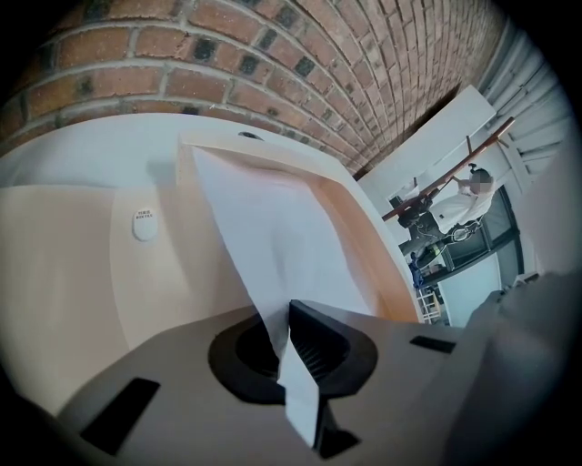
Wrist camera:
> Estimate how far from the lens pixel [304, 152] is. [inches] Roughly is fine.
It's roughly 13 inches from the lens.
> Compute the depth of pixel [178, 292] in camera coordinates. [inches] Roughly is fine.
It's roughly 3 inches from the lens.
> need distance pixel [304, 152] to pixel [329, 150]
[inches] Roughly is fine.
11 inches or so.
> pixel [329, 150] vs pixel [363, 186], which is further away
My answer is pixel [363, 186].
